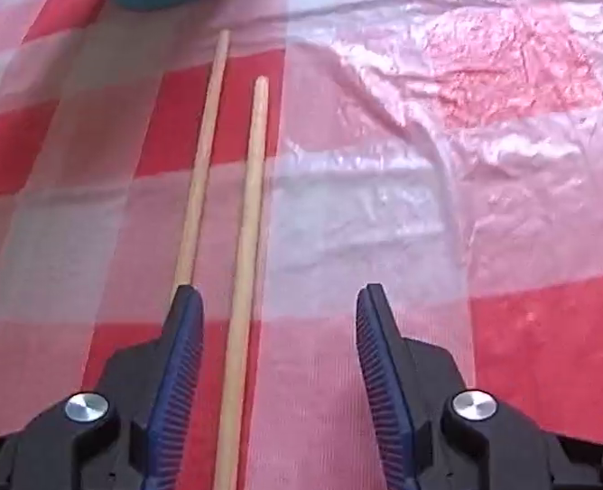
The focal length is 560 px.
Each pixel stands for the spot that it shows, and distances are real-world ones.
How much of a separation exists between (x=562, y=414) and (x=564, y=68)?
0.11 m

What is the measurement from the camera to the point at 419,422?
8.1 centimetres

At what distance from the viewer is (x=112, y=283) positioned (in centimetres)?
17.3

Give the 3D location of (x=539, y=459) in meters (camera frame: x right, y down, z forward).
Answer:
(0.034, 0.031, 0.070)

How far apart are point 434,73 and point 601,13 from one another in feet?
0.23

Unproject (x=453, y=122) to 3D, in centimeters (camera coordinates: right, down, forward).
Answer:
(4.8, -3.8, 16.8)

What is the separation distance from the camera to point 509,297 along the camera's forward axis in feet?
0.44

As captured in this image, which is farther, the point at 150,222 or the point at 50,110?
the point at 50,110

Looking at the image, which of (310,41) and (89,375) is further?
(310,41)

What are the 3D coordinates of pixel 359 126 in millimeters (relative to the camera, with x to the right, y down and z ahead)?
(19, -38, 178)

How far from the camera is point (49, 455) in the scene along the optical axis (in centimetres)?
6.9

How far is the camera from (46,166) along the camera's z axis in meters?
0.21

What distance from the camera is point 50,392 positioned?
15.6cm

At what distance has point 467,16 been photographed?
0.624 ft

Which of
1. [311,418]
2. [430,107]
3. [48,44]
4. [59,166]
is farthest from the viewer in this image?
[48,44]

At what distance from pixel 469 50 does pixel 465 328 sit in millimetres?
103

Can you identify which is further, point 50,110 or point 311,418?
point 50,110

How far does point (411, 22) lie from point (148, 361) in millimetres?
162

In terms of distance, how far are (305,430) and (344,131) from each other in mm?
97

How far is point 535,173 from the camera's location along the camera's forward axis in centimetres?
14.9

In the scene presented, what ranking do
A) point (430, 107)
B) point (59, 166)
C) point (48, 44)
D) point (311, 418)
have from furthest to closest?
point (48, 44) > point (59, 166) > point (430, 107) > point (311, 418)

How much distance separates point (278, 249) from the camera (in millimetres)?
163

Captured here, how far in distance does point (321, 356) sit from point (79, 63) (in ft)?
0.64
